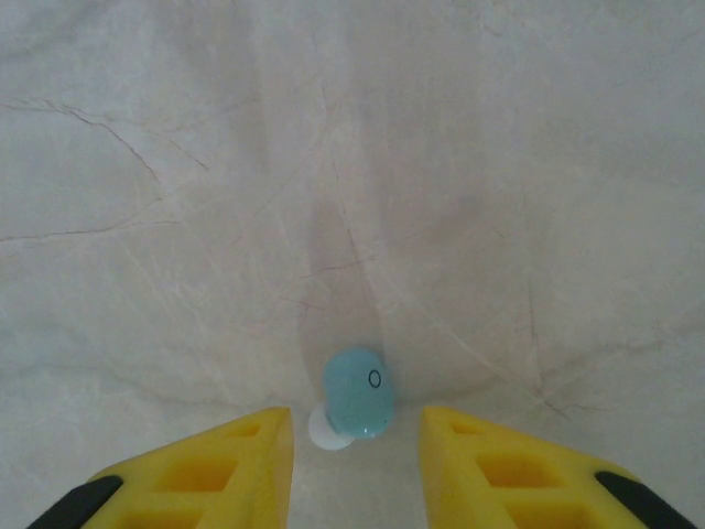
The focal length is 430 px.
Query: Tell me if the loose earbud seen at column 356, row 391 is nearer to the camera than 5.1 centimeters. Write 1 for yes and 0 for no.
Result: 0
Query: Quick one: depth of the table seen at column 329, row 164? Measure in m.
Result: Approximately 0.112 meters
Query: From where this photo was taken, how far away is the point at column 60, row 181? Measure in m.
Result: Approximately 0.138 meters
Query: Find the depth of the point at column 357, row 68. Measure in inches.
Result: Approximately 4.3 inches
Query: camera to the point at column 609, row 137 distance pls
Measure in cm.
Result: Approximately 9.3 centimeters
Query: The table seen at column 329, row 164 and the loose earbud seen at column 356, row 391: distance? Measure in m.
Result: Approximately 0.057 meters
